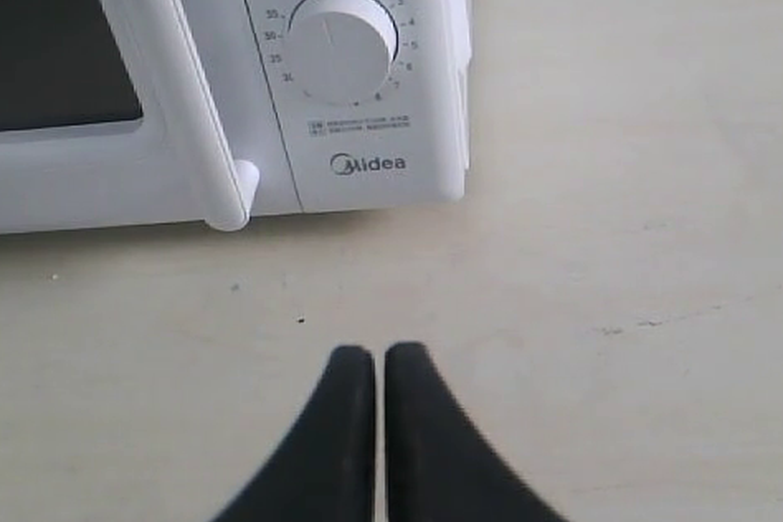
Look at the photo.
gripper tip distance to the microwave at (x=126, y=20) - 10.0 in
